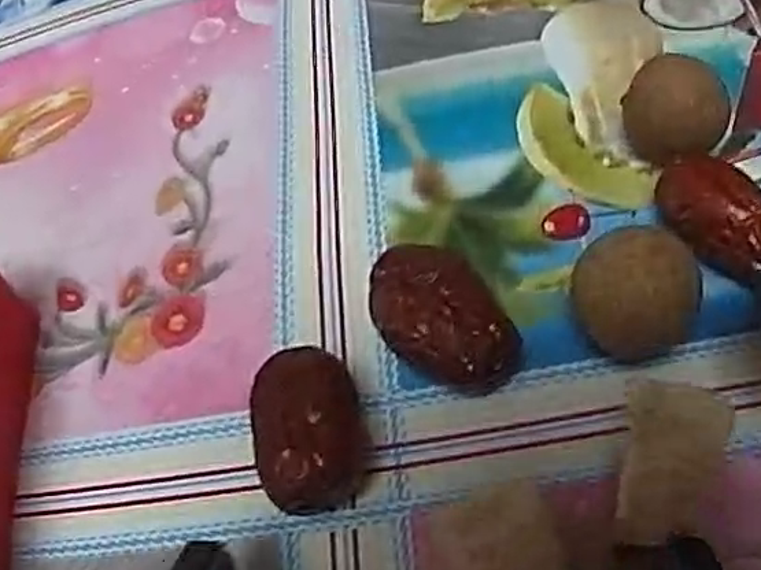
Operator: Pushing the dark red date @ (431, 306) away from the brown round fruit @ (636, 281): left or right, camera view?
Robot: left
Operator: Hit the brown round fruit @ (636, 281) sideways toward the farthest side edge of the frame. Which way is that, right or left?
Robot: left
